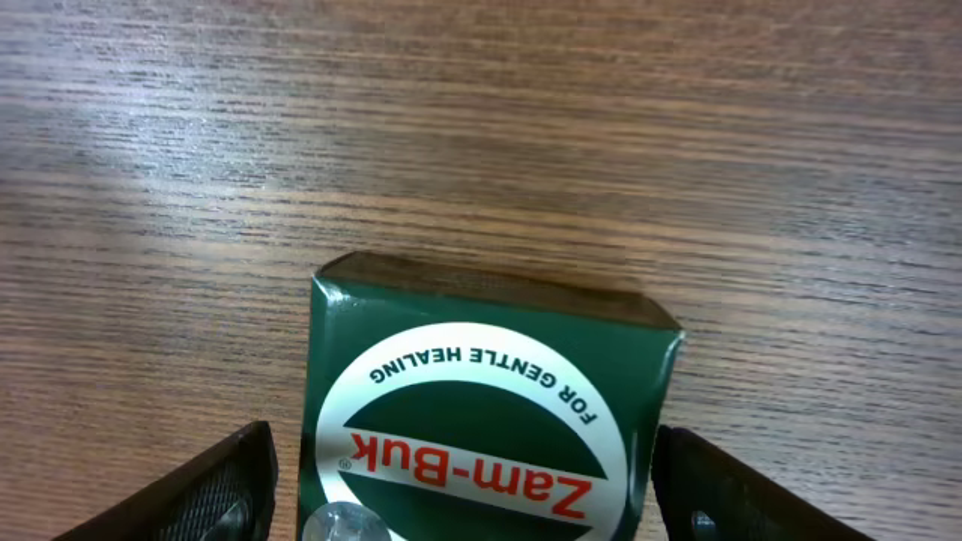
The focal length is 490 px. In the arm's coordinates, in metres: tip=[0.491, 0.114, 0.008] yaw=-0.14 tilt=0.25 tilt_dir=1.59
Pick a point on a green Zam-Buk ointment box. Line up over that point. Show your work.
Green Zam-Buk ointment box: at (489, 374)
Going straight down, the gripper lands at: (475, 447)
Gap right in the image ≈ 0.002 m
Gap up in the image ≈ 0.021 m
Image right, in the arm's axes = (cos(yaw), sin(yaw)) = (cos(-0.14), sin(-0.14)) = (0.990, -0.140)
Image up, in the arm's axes = (-sin(yaw), cos(yaw)) = (0.140, 0.990)
Move = gap right × image right + gap up × image up = 0.002 × (0.990, -0.140) + 0.021 × (0.140, 0.990) = (0.005, 0.021) m
Target = tip + move = (0.491, 0.114) + (0.005, 0.021) = (0.496, 0.135) m
Length of the move = √(0.005² + 0.021²) = 0.022 m
Lined up already (within 0.02 m)? 0.022 ≥ 0.02, so no
